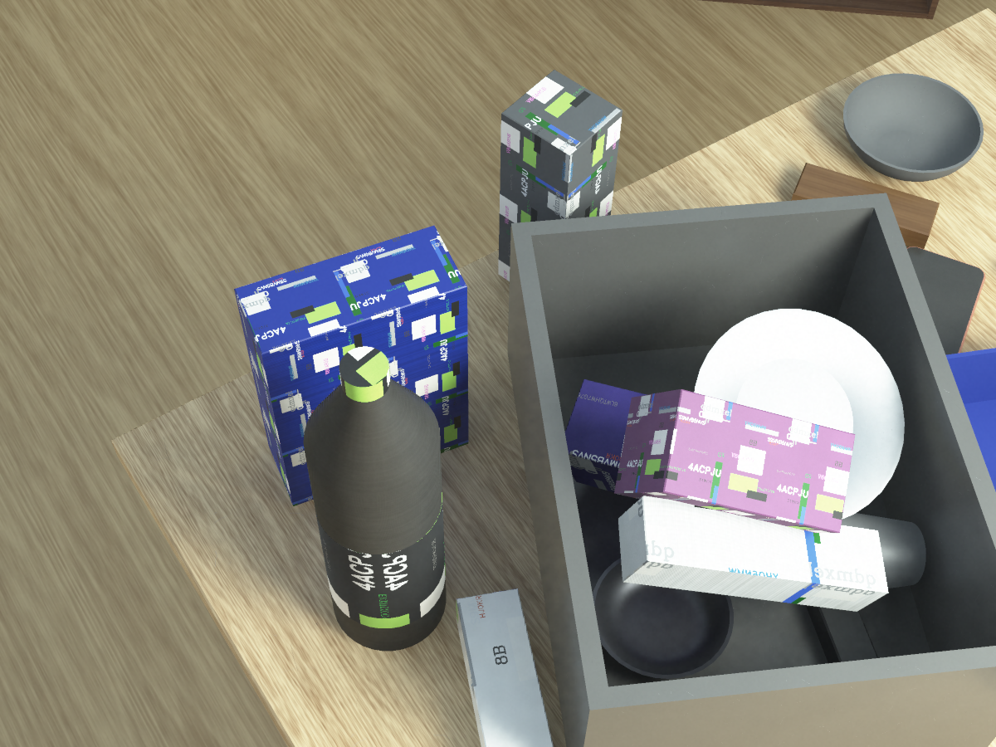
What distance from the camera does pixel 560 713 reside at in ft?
3.499

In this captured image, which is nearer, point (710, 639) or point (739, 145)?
point (710, 639)

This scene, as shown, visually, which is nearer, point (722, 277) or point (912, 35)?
point (722, 277)

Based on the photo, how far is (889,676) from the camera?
2.969ft

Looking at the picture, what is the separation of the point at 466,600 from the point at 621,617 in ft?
0.403

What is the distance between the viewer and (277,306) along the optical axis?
101.6 centimetres

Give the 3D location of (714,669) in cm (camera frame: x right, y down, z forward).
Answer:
(16.3, 22.3, 108.5)

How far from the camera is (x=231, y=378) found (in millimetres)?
2301

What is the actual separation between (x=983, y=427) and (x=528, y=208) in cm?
42.6

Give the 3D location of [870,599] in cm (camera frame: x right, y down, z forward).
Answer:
(25.9, 15.7, 100.1)

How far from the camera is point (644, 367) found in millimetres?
1246

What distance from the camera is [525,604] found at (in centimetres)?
111.7

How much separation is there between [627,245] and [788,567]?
0.299 meters

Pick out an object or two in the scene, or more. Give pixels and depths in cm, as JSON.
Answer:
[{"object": "box", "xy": [749, 556], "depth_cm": 96.2}]

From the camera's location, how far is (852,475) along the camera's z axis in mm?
1057

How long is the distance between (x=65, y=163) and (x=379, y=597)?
1773 millimetres

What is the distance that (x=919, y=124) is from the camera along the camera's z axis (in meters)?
1.415

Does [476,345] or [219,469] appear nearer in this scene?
[219,469]
